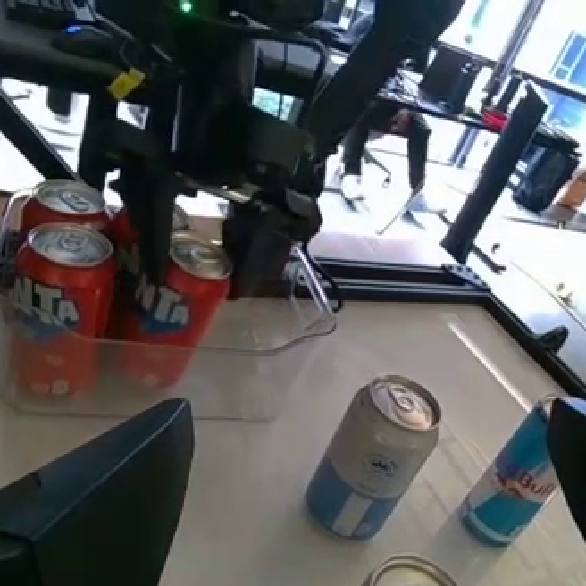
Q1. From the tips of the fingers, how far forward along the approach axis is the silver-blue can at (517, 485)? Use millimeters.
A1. 284 mm.

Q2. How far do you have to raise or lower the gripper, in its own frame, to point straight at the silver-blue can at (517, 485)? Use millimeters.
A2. A correction of 222 mm down.

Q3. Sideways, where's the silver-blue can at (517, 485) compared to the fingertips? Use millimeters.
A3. 143 mm right, approximately.

